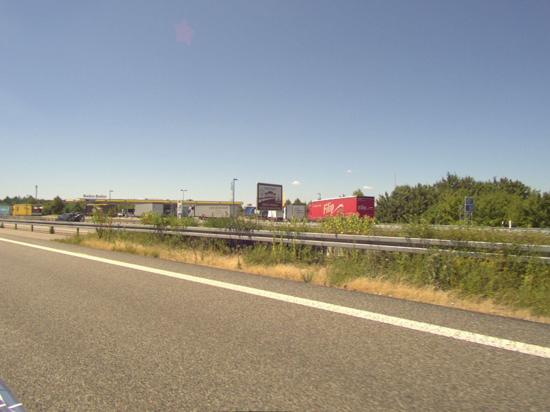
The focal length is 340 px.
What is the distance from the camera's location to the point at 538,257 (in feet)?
19.5

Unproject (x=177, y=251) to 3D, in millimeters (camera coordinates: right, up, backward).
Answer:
(-3288, -1500, -11447)

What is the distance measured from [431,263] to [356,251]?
225cm

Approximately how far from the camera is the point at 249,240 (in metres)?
10.1

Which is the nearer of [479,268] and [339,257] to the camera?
[479,268]

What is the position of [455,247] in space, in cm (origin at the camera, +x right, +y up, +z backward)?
(346, -78, -674)

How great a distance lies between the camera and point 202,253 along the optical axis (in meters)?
11.2

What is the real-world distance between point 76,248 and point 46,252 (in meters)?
1.27

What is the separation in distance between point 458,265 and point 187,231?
8573 millimetres

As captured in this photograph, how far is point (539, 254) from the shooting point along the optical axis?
5946 millimetres

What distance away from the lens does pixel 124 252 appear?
11.3 metres

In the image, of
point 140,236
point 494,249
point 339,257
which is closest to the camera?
point 494,249

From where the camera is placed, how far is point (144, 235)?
13.8 meters

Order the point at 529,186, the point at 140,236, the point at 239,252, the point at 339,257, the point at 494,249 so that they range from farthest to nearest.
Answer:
the point at 529,186, the point at 140,236, the point at 239,252, the point at 339,257, the point at 494,249

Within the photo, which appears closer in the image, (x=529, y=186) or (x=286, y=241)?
(x=286, y=241)

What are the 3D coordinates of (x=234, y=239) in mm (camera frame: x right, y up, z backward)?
(-1259, -1017, -10630)

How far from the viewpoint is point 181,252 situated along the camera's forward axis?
36.8ft

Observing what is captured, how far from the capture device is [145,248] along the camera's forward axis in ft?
37.9

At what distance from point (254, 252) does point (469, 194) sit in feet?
128

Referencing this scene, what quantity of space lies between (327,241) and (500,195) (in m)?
45.2

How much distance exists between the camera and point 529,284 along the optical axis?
587 centimetres

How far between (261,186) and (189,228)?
2402 cm
